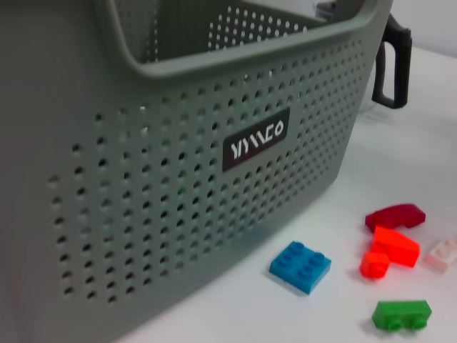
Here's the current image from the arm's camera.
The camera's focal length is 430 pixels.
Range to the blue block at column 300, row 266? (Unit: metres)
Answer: About 0.30 m.
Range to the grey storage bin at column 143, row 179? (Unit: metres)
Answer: About 0.20 m.
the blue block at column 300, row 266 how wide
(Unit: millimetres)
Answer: 32 mm or so.
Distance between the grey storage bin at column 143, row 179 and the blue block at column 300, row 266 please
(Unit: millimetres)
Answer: Somewhere around 149 mm.
